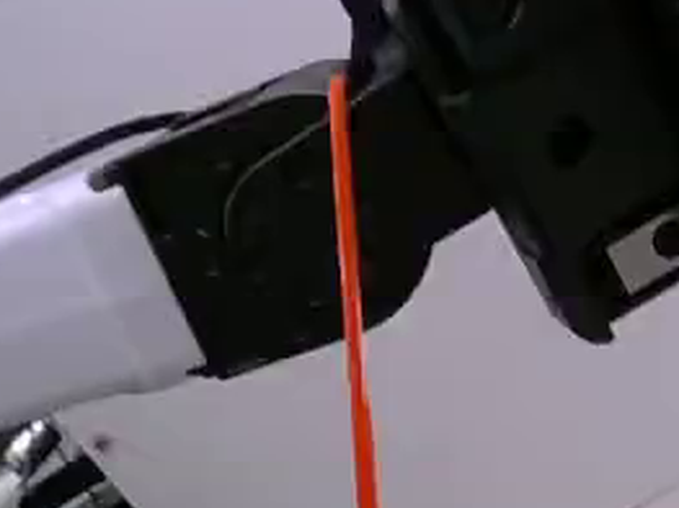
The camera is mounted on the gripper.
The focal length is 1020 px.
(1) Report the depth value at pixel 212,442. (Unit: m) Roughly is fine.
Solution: ~0.83 m
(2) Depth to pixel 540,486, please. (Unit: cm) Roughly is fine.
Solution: ~81 cm
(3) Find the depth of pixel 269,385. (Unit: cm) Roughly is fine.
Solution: ~81 cm
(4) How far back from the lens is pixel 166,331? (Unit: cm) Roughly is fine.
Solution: ~24 cm
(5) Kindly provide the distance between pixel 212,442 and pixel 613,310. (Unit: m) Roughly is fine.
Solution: ~0.70 m
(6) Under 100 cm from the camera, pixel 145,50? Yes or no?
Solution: yes
